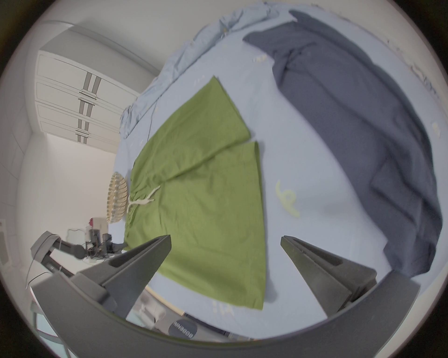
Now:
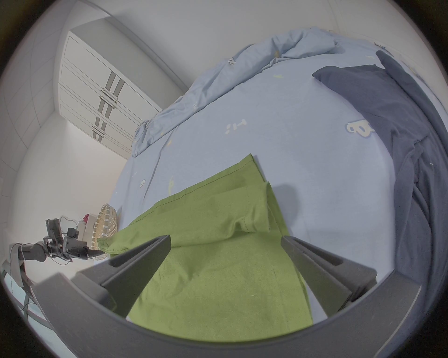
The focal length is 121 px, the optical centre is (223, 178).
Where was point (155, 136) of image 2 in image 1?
[142, 112]
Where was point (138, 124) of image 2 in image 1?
[120, 113]
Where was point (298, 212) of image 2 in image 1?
[226, 97]
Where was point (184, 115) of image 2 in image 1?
[163, 88]
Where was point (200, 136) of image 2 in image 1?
[178, 94]
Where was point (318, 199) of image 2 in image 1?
[234, 90]
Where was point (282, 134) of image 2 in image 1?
[221, 75]
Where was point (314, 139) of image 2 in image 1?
[235, 71]
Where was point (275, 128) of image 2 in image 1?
[218, 73]
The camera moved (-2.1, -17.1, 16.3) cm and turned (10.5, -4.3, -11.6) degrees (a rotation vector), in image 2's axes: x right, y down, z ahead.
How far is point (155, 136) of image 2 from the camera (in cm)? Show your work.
Match in image 1: (142, 112)
Lens distortion: too large to triangulate
Depth: about 60.2 cm
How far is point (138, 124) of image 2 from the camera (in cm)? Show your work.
Match in image 1: (120, 113)
Lens distortion: too large to triangulate
Depth: about 119.4 cm
